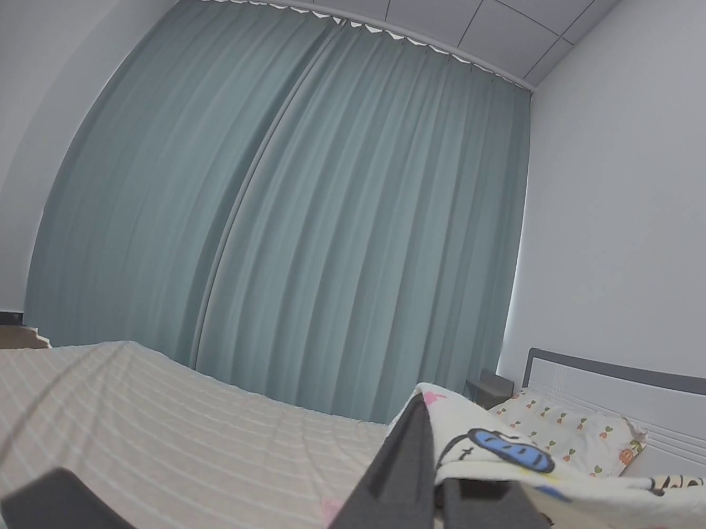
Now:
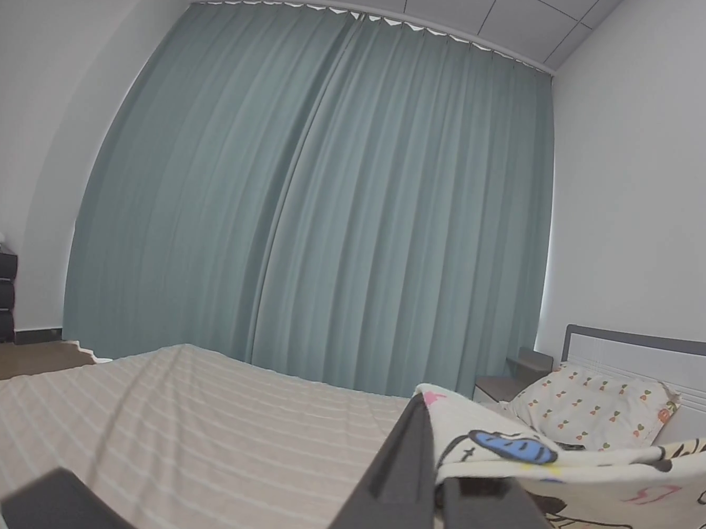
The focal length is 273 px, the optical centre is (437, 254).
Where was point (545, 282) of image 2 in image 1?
[511, 303]
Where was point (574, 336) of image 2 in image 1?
[536, 361]
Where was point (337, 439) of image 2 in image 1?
[255, 457]
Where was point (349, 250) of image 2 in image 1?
[302, 257]
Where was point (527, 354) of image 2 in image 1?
[487, 377]
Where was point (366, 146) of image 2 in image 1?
[330, 150]
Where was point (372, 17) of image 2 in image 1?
[353, 23]
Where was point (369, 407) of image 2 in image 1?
[302, 426]
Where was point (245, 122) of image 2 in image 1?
[213, 119]
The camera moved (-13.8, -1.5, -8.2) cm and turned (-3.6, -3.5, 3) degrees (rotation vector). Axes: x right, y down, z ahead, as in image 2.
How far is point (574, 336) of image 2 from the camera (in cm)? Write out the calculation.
Match in image 1: (536, 361)
Lens distortion: too large to triangulate
Depth by eye ≈ 131.9 cm
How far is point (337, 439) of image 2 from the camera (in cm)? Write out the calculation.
Match in image 1: (255, 457)
Lens distortion: too large to triangulate
Depth by eye ≈ 71.1 cm
